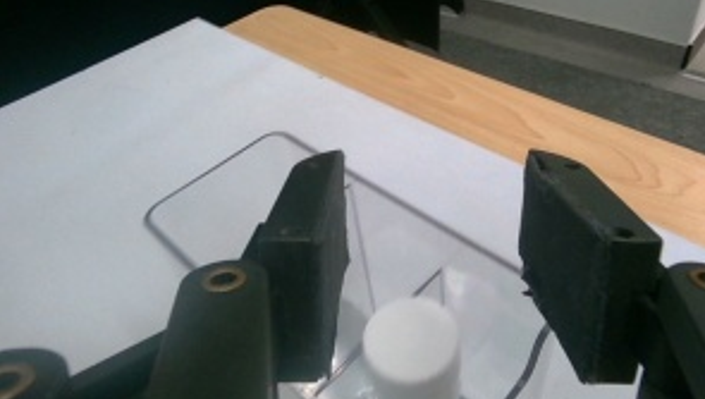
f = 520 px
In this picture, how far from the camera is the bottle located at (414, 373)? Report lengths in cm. About 13.7 centimetres
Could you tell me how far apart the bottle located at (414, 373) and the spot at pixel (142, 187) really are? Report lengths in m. About 0.277 metres
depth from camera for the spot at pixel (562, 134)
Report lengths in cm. About 36.9 centimetres
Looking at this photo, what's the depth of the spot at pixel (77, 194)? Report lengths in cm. About 36.3 centimetres
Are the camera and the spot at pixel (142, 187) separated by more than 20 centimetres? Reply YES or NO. YES
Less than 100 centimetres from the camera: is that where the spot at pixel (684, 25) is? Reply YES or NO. NO
